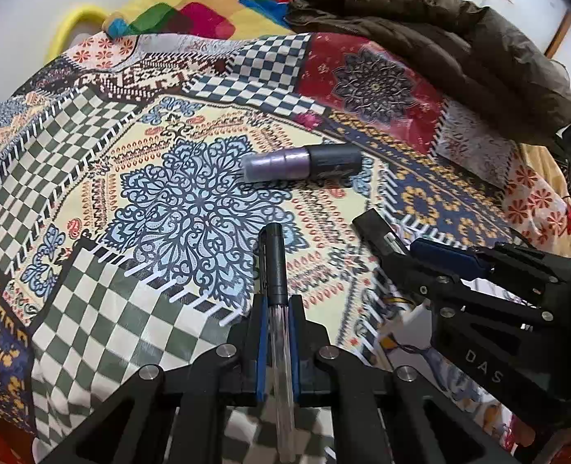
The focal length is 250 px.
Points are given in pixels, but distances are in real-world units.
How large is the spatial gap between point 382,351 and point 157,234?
0.501ft

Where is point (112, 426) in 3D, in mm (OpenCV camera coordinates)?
(-46, 52, 39)

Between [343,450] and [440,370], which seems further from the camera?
[440,370]

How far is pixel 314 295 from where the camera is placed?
0.14 meters

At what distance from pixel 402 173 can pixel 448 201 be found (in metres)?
0.06

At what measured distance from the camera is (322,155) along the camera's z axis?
16.2 centimetres

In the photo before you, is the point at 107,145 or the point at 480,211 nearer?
the point at 107,145

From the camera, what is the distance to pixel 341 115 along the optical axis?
0.24 m

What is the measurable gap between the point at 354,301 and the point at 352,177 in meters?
0.10

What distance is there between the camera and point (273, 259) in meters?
0.13

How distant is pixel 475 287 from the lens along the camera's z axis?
6.72 inches

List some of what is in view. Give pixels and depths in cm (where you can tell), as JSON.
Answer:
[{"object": "purple-and-black tube", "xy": [303, 164], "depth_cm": 15.9}, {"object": "patchwork bedspread", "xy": [123, 311], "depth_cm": 11.0}, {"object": "brown jacket", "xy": [435, 37]}]

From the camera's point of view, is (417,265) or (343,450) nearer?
(343,450)

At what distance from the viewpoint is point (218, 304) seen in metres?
0.13

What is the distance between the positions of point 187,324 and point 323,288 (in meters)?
0.08

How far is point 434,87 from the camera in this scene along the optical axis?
26.8 cm

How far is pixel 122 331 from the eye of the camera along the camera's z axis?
10.5 cm

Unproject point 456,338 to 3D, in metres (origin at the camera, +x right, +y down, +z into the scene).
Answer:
(0.065, 0.039, 0.073)
